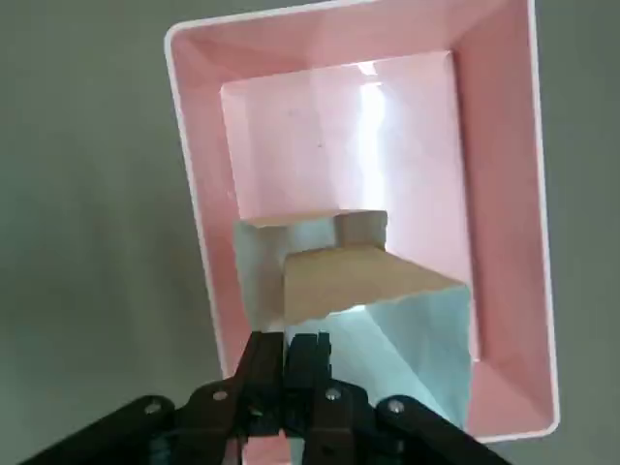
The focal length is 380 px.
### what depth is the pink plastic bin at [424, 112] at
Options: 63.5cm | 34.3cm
34.3cm

